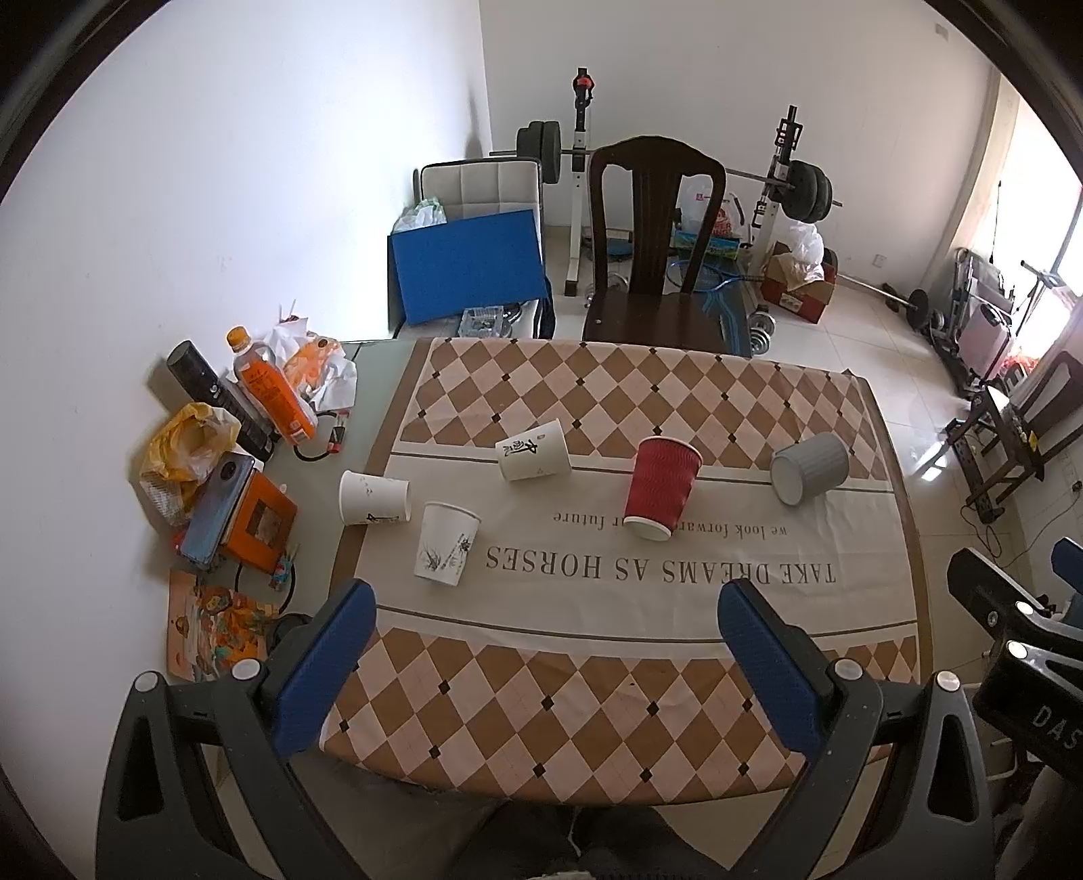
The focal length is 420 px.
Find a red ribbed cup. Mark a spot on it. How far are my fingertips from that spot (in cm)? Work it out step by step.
Where the fingertips would meet: at (542, 566), depth ≈ 13.1 cm
Red ribbed cup: at (667, 466), depth ≈ 48.8 cm
Forward = object depth - fingertip depth = 48.8 - 13.1 = 35.7 cm
Right of the fingertips ≈ 15.0 cm
Down from the fingertips ≈ -2.6 cm
Distance = √(forward² + right² + down²) = √(35.7² + 15.0² + (-2.6)²) = 38.8 cm
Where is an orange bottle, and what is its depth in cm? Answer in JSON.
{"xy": [254, 365], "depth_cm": 46.4}
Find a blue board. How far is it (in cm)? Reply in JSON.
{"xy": [453, 267], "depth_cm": 112.3}
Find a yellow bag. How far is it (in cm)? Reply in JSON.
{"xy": [186, 450], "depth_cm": 42.2}
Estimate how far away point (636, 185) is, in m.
1.041
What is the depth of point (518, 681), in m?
0.430
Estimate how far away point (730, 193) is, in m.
1.760
